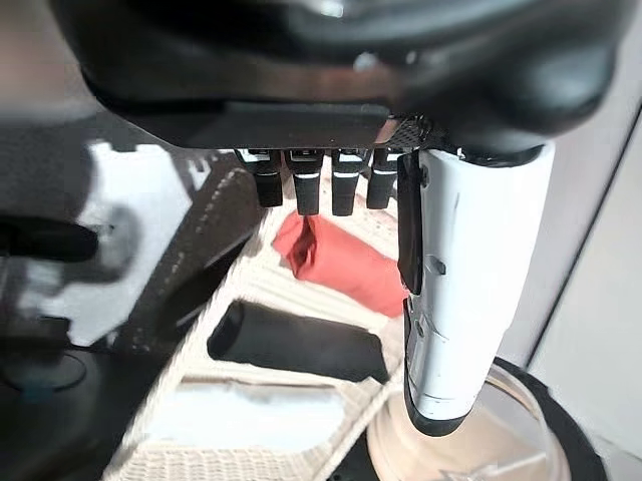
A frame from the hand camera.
Need depth of pixel x=321, y=298 from the camera.
(A) 24.3 centimetres
(B) 41.9 centimetres
(C) 14.1 centimetres
-> B
delta depth pixel x=552, y=417 vs pixel x=328, y=317?
(A) 20.6 centimetres
(B) 11.2 centimetres
(C) 37.7 centimetres
-> B
What's the distance from my viewpoint to pixel x=349, y=309?
(A) 17.0 centimetres
(B) 27.7 centimetres
(C) 45.3 centimetres
(D) 73.9 centimetres
-> C
From where this photo was taken, how far away is pixel x=335, y=329?
(A) 78.9 centimetres
(B) 13.6 centimetres
(C) 43.9 centimetres
(D) 24.5 centimetres
-> C
I want to know how far pixel x=371, y=320 is from the camera.
(A) 48.4 centimetres
(B) 30.8 centimetres
(C) 75.8 centimetres
-> A
Pixel x=294, y=343 is how far from the camera?
(A) 80.2 centimetres
(B) 39.0 centimetres
(C) 164.9 centimetres
(D) 339.1 centimetres
-> B
